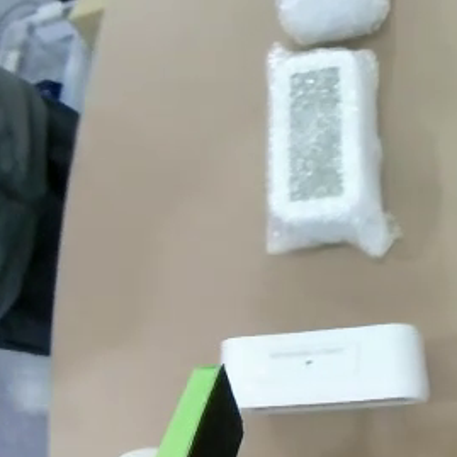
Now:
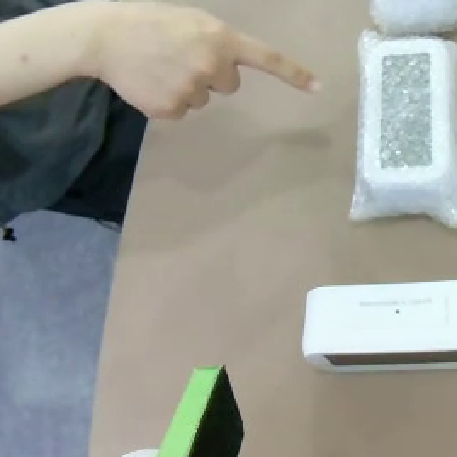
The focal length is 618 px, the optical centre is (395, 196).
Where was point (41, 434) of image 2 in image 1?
[40, 442]
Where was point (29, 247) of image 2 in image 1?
hidden
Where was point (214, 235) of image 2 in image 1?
[140, 274]
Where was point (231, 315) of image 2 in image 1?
[161, 357]
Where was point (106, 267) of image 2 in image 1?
hidden
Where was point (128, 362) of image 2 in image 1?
[71, 408]
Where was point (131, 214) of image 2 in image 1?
[62, 256]
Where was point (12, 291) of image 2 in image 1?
hidden
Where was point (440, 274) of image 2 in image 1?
[365, 306]
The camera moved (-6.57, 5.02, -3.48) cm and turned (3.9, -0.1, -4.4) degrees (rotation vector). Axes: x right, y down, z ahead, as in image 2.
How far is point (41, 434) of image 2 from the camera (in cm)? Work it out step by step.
Match in image 1: (40, 442)
Lens distortion: too large to triangulate
Estimated depth ≈ 139.5 cm
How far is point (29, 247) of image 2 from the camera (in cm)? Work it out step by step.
Match in image 1: hidden, so can't triangulate
Estimated depth ≈ 164.5 cm
